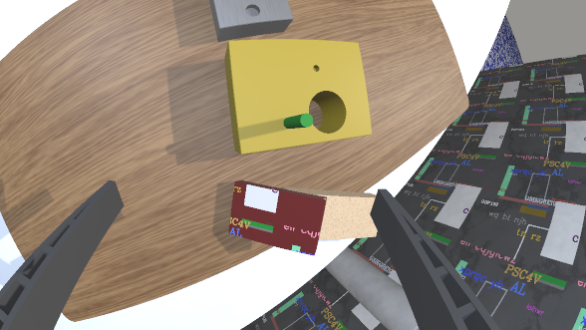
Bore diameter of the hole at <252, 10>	1 cm
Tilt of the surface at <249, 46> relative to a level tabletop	0°
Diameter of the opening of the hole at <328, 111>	3 cm
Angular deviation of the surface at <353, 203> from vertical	90°
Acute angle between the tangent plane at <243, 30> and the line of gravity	0°
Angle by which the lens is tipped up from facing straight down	21°
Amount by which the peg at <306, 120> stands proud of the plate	3 cm
